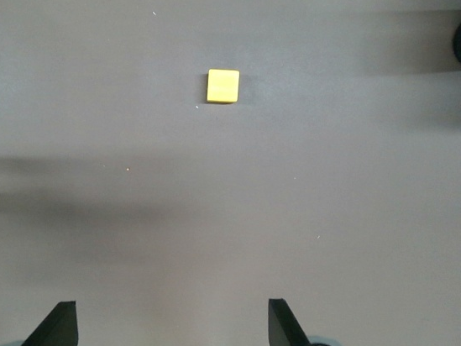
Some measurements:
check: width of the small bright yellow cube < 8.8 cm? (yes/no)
yes

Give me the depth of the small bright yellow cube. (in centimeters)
About 52.8 cm.

